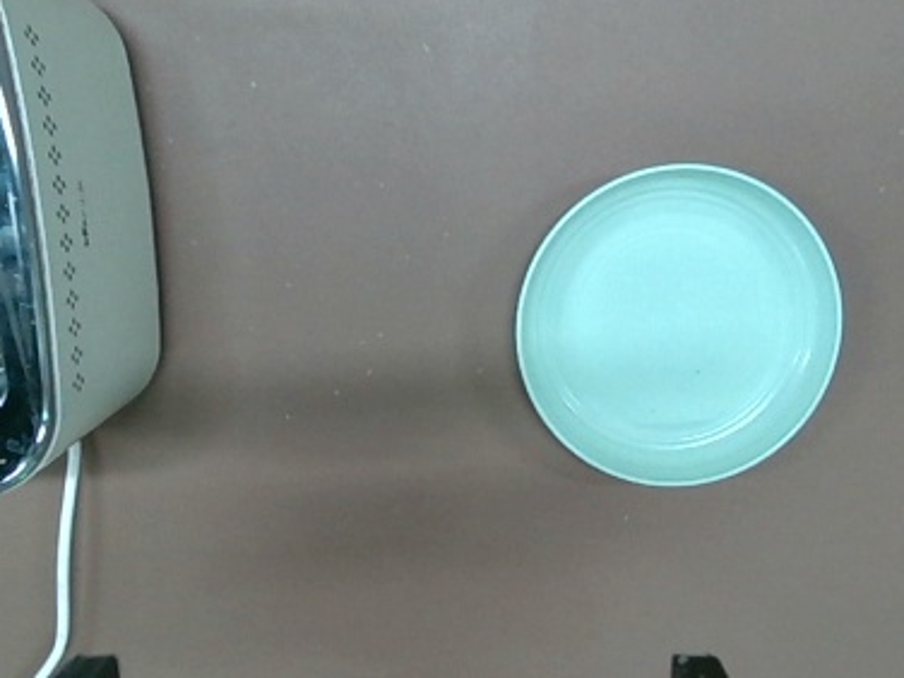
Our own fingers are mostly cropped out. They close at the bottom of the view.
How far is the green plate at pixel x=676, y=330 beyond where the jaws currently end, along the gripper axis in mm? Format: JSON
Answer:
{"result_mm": 421}
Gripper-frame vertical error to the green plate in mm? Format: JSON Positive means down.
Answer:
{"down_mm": -21}
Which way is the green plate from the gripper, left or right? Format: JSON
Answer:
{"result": "right"}
